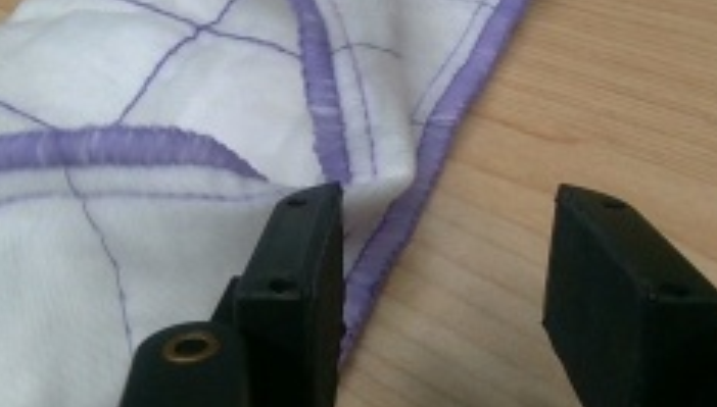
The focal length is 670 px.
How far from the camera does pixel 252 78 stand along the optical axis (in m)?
0.17

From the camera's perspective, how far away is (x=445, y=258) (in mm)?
144

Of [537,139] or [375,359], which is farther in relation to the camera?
[537,139]

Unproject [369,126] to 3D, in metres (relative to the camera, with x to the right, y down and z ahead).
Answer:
(0.002, -0.015, 0.129)

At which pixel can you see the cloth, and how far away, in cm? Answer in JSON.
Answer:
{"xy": [87, 151], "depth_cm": 12.8}

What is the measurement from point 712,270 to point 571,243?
2.69 inches

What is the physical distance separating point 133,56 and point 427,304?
98mm

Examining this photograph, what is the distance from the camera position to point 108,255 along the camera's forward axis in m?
0.12

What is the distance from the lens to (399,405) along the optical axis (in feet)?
0.42

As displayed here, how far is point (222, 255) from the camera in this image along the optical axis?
0.370ft

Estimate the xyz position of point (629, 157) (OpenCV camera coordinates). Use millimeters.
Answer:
(63, -11, 153)

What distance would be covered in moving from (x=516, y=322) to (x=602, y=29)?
0.09 metres

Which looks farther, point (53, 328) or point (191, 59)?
point (191, 59)

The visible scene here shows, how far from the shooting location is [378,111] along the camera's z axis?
0.432ft

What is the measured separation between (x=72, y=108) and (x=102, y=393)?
86mm

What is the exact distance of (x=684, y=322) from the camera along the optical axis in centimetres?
6.5

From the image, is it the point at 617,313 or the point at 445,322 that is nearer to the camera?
the point at 617,313

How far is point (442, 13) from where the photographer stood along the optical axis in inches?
7.31
